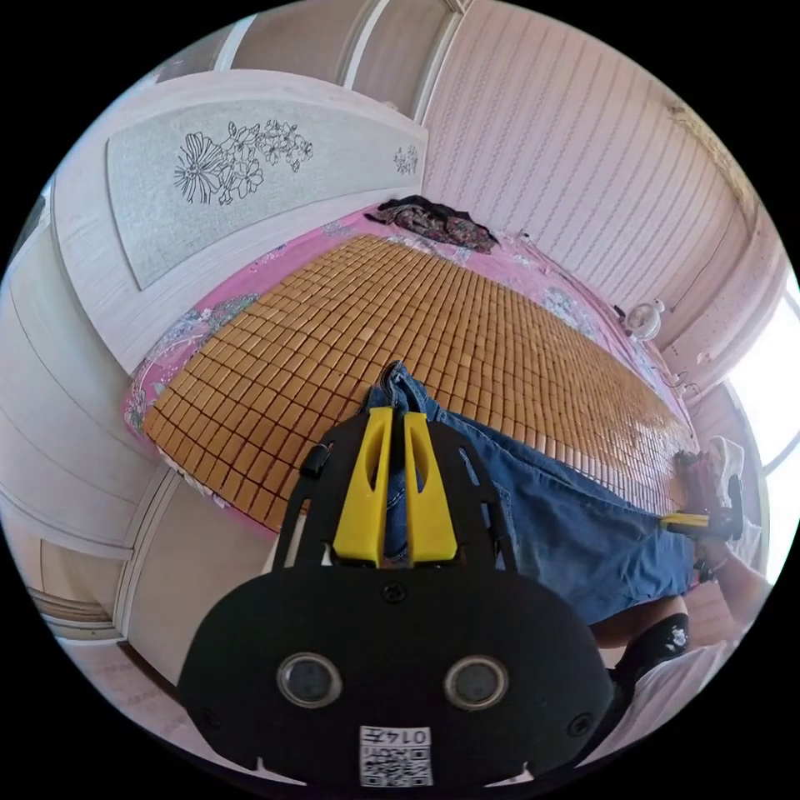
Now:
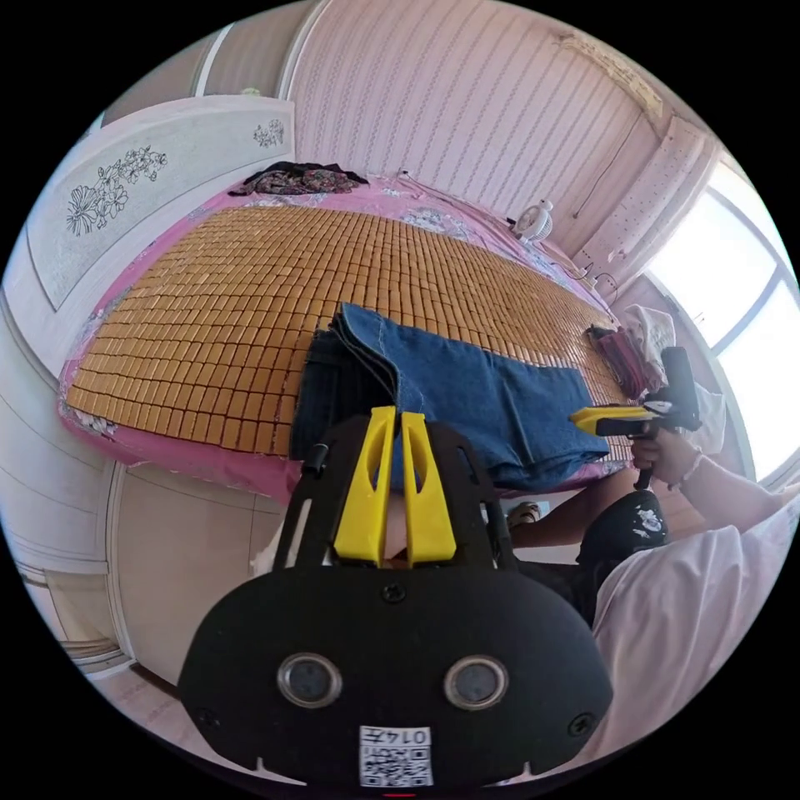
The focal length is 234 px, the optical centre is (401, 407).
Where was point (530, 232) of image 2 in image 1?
[640, 331]
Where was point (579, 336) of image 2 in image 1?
[671, 462]
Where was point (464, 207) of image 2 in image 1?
[583, 289]
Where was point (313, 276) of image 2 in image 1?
[495, 376]
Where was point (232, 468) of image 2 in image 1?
hidden
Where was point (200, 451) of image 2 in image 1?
hidden
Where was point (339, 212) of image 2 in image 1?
[491, 282]
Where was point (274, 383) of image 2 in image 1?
hidden
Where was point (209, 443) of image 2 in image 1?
hidden
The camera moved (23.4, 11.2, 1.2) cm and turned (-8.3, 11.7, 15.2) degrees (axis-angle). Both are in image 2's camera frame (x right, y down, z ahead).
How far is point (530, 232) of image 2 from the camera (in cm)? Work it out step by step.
Same point in image 1: (640, 331)
Lens distortion: too large to triangulate
Estimated depth ≈ 93.1 cm
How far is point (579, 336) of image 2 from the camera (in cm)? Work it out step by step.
Same point in image 1: (671, 462)
Lens distortion: too large to triangulate
Estimated depth ≈ 63.7 cm
